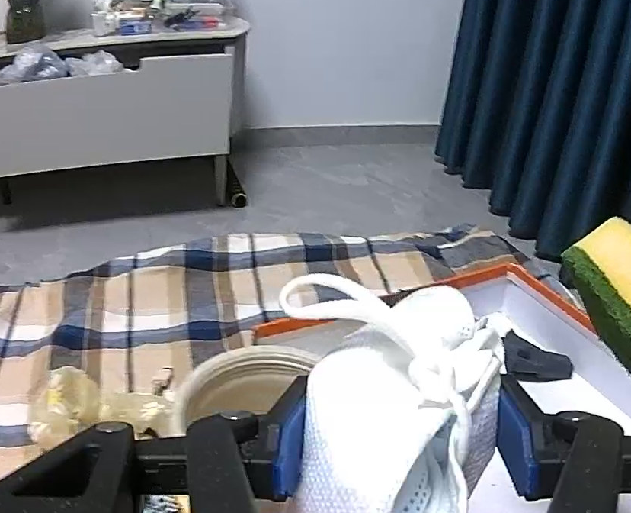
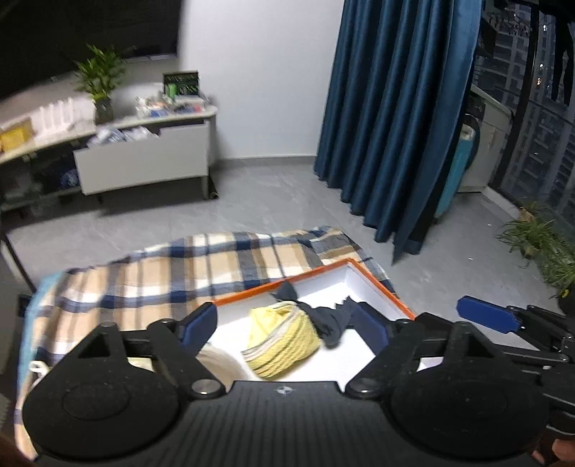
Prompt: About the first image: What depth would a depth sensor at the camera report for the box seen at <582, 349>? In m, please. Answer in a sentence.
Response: The camera is 0.395 m from the box seen at <582, 349>.

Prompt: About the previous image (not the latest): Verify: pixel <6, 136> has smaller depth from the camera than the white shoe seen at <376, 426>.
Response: No.

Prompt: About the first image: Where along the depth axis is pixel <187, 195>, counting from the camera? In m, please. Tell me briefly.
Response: Somewhere near 1.505 m.

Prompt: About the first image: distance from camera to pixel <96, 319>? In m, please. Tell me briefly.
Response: Looks like 0.444 m.

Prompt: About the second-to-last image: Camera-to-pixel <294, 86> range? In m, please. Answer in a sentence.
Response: The depth is 1.730 m.

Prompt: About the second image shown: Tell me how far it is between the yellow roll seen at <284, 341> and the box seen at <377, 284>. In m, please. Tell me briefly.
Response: About 0.168 m, straight-line.

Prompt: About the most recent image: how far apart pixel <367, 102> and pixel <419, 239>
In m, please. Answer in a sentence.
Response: My estimate is 0.687 m.

